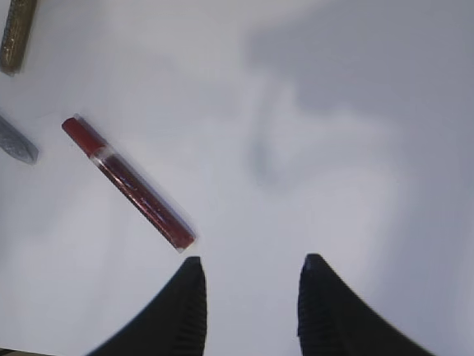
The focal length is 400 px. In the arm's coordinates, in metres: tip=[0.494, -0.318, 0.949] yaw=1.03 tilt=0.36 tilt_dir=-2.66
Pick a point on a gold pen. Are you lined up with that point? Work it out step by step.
Gold pen: at (16, 16)
Going straight down, the gripper lands at: (318, 166)
Offset right in the image ≈ -0.225 m
Offset up in the image ≈ 0.101 m
Image right, in the arm's axes = (cos(yaw), sin(yaw)) = (cos(1.03), sin(1.03)) = (0.515, 0.857)
Image up, in the arm's axes = (-sin(yaw), cos(yaw)) = (-0.857, 0.515)
Move = offset right × image right + offset up × image up = -0.225 × (0.515, 0.857) + 0.101 × (-0.857, 0.515) = (-0.202, -0.141) m
Target = tip + move = (0.494, -0.318) + (-0.202, -0.141) = (0.292, -0.459) m
Length of the move = √((-0.202)² + (-0.141)²) = 0.246 m
Lined up (within 0.02 m)? 0.246 ≥ 0.02, so no
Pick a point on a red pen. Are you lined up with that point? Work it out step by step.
Red pen: at (123, 176)
Going straight down, the gripper lands at: (318, 166)
Offset right in the image ≈ -0.141 m
Offset up in the image ≈ -0.014 m
Image right, in the arm's axes = (cos(yaw), sin(yaw)) = (cos(1.03), sin(1.03)) = (0.515, 0.857)
Image up, in the arm's axes = (-sin(yaw), cos(yaw)) = (-0.857, 0.515)
Move = offset right × image right + offset up × image up = -0.141 × (0.515, 0.857) + (-0.014) × (-0.857, 0.515) = (-0.061, -0.128) m
Target = tip + move = (0.494, -0.318) + (-0.061, -0.128) = (0.433, -0.446) m
Length of the move = √((-0.061)² + (-0.128)²) = 0.142 m
Lined up (within 0.02 m)? 0.142 ≥ 0.02, so no
